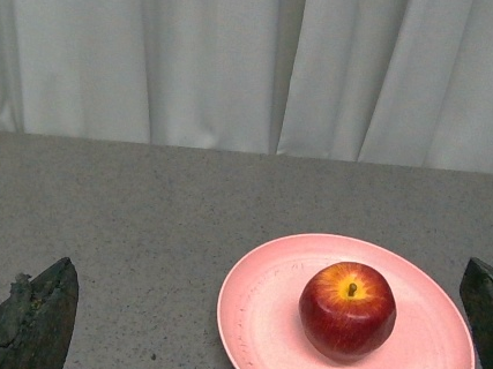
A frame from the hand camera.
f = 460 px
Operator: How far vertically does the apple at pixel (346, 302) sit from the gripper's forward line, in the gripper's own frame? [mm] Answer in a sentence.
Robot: The end-effector-frame vertical offset from the gripper line to the apple at pixel (346, 302) comes out to 201 mm down.
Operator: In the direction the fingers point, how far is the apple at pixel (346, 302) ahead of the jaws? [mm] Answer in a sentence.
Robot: The remaining forward travel before the fingers are even with the apple at pixel (346, 302) is 200 mm.
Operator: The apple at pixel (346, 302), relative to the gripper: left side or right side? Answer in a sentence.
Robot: Aligning the TCP with the apple at pixel (346, 302) requires a shift to the right.
